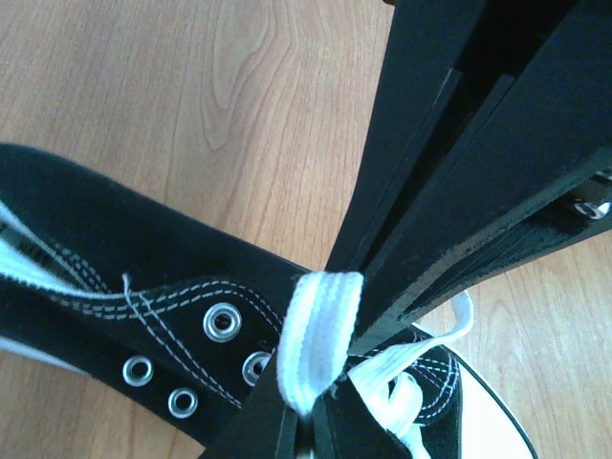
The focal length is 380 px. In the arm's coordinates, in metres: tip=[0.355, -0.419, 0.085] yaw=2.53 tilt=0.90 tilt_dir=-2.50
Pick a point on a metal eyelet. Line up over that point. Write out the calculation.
Metal eyelet: at (135, 377)
Where the gripper would land: (242, 376)
Gap right in the image ≈ -0.041 m
Gap up in the image ≈ -0.001 m
Image right, in the arm's axes = (cos(yaw), sin(yaw)) = (cos(2.53), sin(2.53)) = (-0.819, 0.574)
Image up, in the arm's axes = (-sin(yaw), cos(yaw)) = (-0.574, -0.819)
Move = gap right × image right + gap up × image up = -0.041 × (-0.819, 0.574) + (-0.001) × (-0.574, -0.819) = (0.034, -0.023) m
New position = tip + move = (0.355, -0.419) + (0.034, -0.023) = (0.389, -0.442) m
Distance to move = √(0.034² + (-0.023)²) = 0.041 m
Lined up to begin with (within 0.02 m)? 0.041 ≥ 0.02, so no
